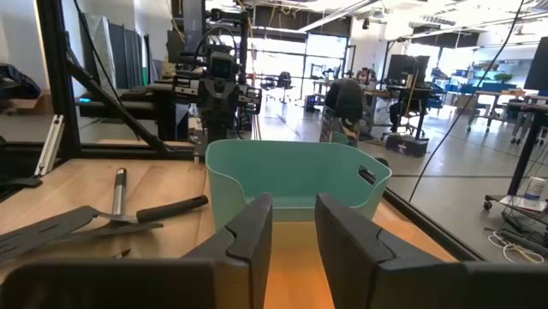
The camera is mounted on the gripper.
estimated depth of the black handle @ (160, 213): 46 cm
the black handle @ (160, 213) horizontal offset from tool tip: left: 19 cm
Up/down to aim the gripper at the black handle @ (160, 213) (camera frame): down
